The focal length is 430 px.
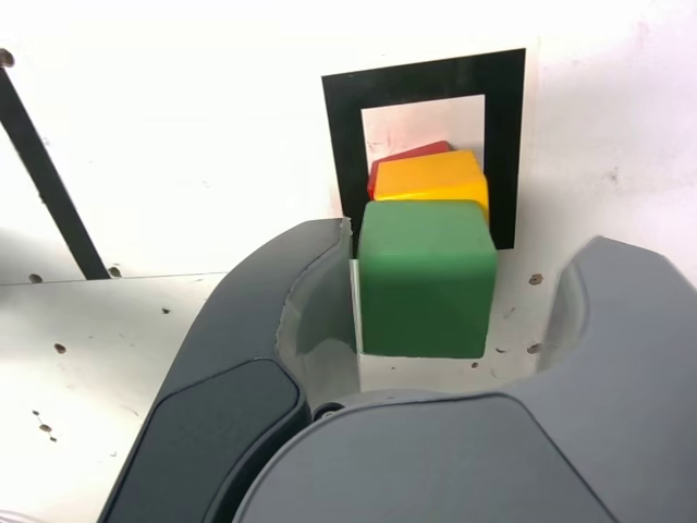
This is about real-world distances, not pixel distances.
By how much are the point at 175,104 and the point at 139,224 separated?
0.084 metres

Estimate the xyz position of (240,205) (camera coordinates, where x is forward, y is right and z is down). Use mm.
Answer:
(254, -63, -34)

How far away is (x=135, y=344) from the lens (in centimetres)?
32.5

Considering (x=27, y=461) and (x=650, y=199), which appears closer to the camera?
(x=650, y=199)

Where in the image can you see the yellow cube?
(430, 179)

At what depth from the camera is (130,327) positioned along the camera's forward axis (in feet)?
1.036

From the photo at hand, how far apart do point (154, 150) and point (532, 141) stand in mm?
206

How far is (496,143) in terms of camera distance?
218 millimetres

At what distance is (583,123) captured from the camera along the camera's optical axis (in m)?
0.208

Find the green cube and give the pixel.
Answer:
(426, 277)

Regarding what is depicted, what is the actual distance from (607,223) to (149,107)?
0.849ft

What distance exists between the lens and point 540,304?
265 millimetres

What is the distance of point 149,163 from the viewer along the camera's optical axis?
9.71 inches

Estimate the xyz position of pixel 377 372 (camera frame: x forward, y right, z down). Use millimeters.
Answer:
(309, 23, 80)

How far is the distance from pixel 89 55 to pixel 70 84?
2.2 centimetres

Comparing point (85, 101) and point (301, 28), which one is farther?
point (85, 101)

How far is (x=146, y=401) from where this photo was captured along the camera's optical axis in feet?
1.176

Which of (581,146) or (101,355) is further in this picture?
(101,355)

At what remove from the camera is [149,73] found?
0.220m
